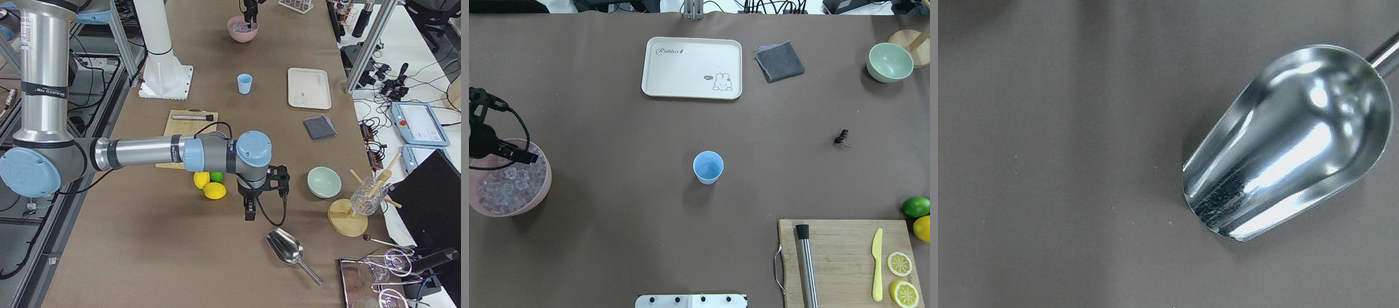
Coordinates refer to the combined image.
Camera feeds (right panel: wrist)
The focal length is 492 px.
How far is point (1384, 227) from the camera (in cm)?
36.6
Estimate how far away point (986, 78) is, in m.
0.375
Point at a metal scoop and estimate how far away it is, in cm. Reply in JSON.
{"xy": [1284, 140], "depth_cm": 34.7}
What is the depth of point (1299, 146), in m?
0.347
